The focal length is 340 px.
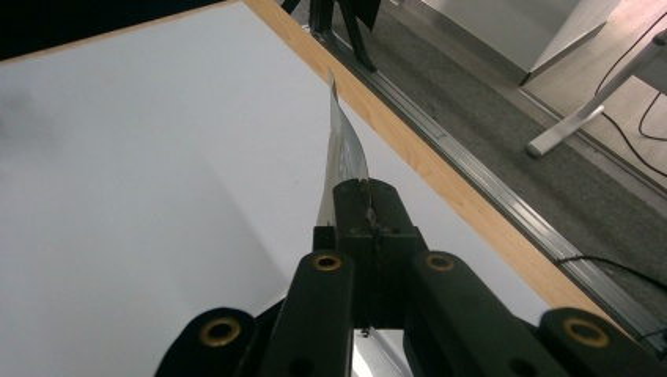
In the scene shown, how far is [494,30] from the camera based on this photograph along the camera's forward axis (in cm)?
150.0

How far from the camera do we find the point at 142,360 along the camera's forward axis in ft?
0.950

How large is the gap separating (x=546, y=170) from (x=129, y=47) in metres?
1.358

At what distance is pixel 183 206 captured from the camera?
0.365 metres

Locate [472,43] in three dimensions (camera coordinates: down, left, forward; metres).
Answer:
(-0.682, -0.657, 1.598)

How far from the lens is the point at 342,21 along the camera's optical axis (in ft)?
5.479

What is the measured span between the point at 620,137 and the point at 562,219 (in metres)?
0.572

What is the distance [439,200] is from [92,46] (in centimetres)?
51.5

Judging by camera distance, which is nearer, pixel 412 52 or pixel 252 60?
pixel 252 60

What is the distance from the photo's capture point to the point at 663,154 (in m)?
1.376

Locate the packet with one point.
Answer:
(343, 161)

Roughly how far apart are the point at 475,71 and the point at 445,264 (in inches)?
66.78

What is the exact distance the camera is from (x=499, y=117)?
1408 mm

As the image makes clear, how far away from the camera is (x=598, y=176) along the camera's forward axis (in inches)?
50.79

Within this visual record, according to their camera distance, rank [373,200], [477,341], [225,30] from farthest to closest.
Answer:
[225,30] > [373,200] > [477,341]

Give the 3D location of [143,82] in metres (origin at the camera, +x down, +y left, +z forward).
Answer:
(-0.140, 0.250, 0.450)

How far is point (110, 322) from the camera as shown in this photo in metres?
0.301

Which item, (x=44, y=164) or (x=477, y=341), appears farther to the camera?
(x=44, y=164)
